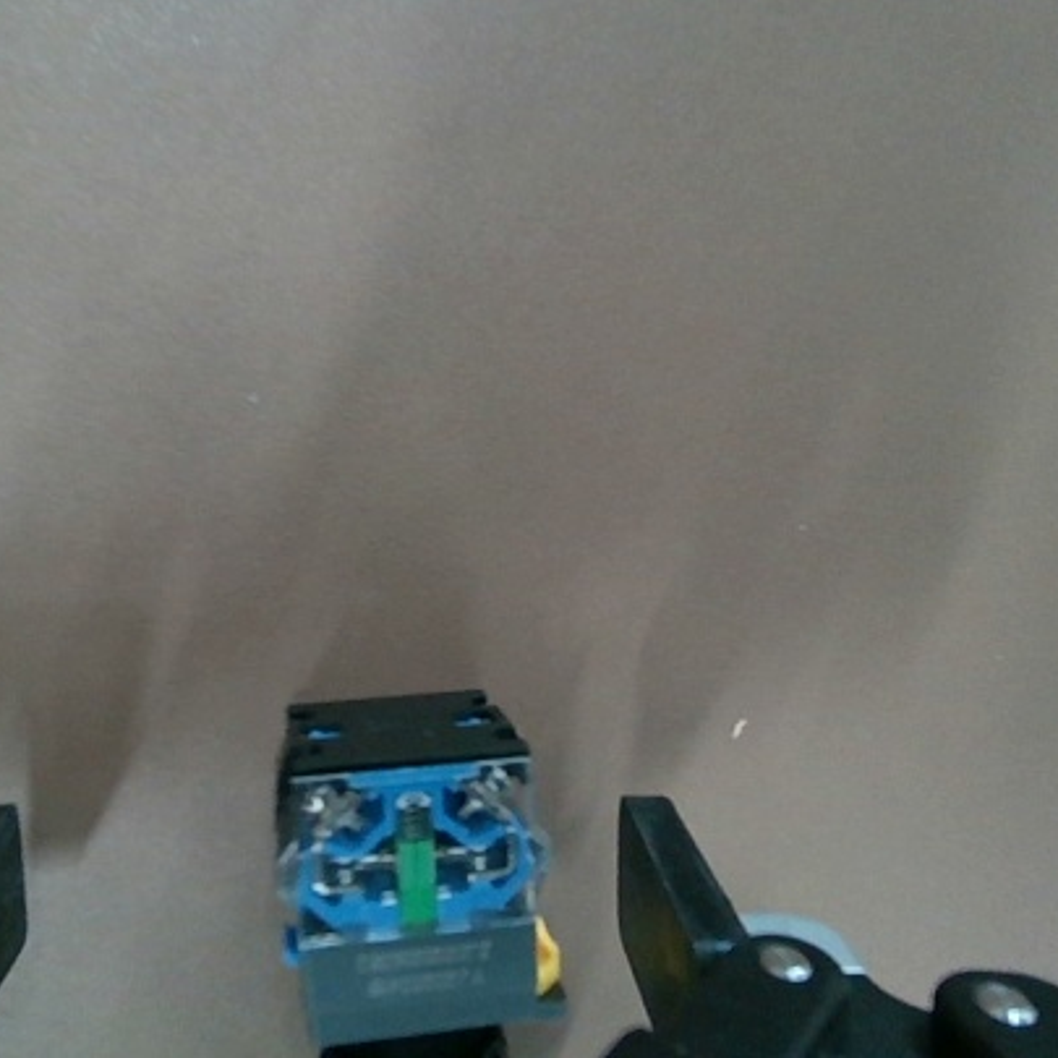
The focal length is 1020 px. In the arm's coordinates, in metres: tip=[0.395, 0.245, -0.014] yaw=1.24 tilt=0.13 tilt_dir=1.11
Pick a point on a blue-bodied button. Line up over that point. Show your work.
Blue-bodied button: at (414, 876)
Where the gripper would land: (326, 825)
Gap right in the picture ~ 0.011 m
Gap up in the picture ~ 0.006 m (measured parallel to the ground, though from here the point appears below the landing spot)
Picture right, in the arm's axes = (cos(yaw), sin(yaw)) = (cos(1.24), sin(1.24)) = (0.325, 0.946)
Picture up, in the arm's axes = (-sin(yaw), cos(yaw)) = (-0.946, 0.325)
Move = gap right * picture right + gap up * picture up = 0.011 * (0.325, 0.946) + 0.006 * (-0.946, 0.325) = (-0.002, 0.012) m
Goal = tip + move = (0.395, 0.245) + (-0.002, 0.012) = (0.393, 0.257) m
Length of the move = sqrt((-0.002)**2 + 0.012**2) = 0.012 m
Lined up before moving (within 0.02 m)? 0.012 < 0.02, so yes
